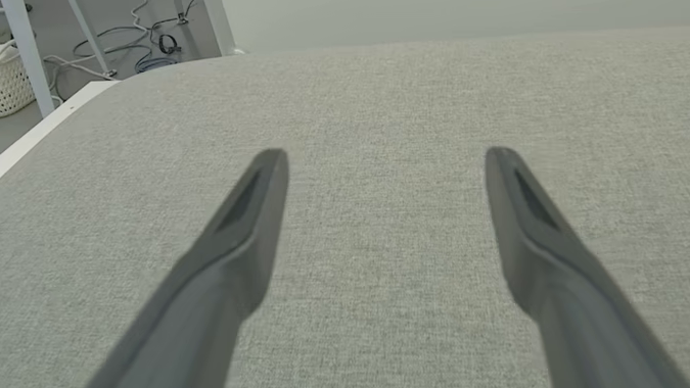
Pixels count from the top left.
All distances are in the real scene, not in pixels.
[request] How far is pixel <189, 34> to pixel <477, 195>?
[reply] 160.2 cm
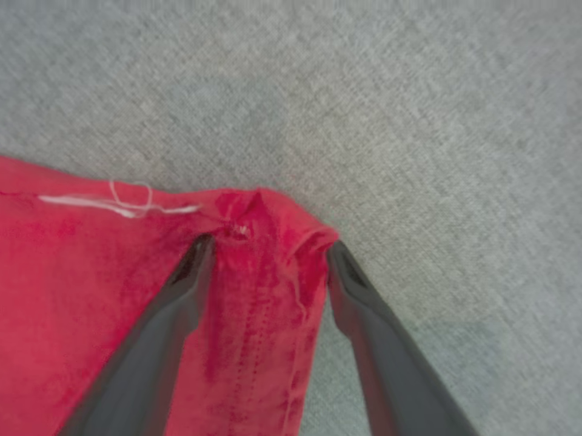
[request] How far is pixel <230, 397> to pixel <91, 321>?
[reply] 5.5 cm
